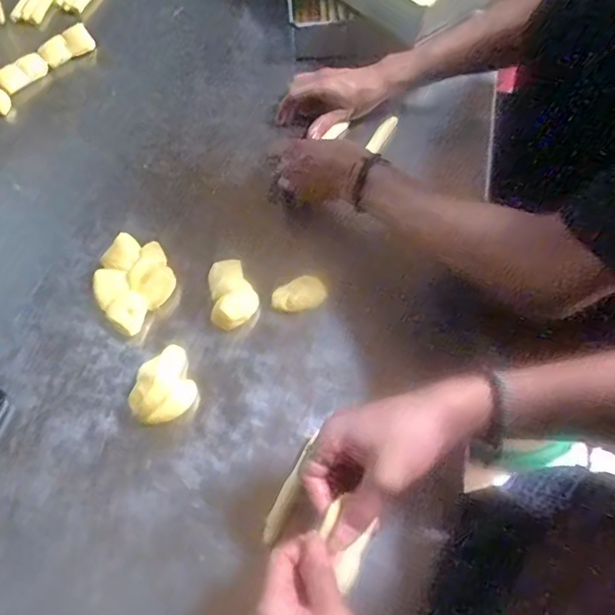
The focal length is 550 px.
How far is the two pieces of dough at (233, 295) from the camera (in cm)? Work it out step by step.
Edges: (231, 259), (231, 331)
Real size ≈ 8.1 cm
Size in the image = 331 - 259 = 72 px
Depth = focal length * real size / size in the image = 550 * 8.1 / 72 = 61.9 cm
